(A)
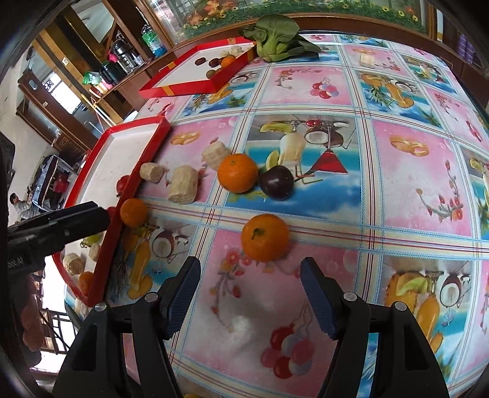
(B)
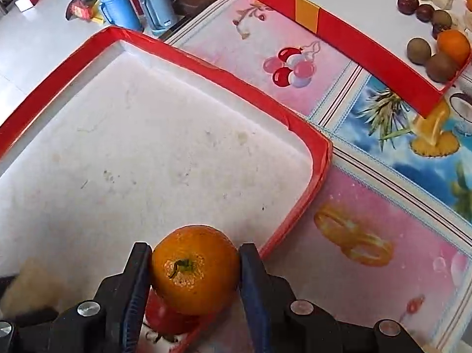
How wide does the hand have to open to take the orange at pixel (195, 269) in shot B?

roughly 3.1 centimeters

